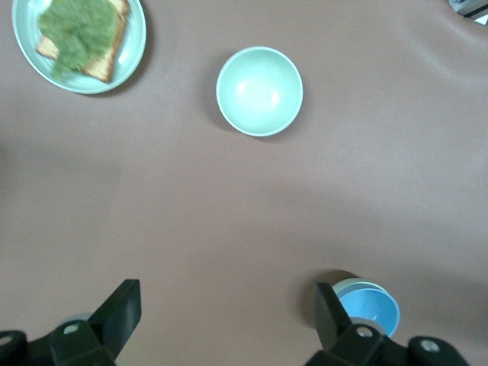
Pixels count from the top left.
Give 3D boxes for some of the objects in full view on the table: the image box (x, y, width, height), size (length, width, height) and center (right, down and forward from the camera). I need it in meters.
1. mint green bowl: [217, 47, 86, 89], [0.136, 0.133, 0.048], [0.025, -0.149, 0.495] m

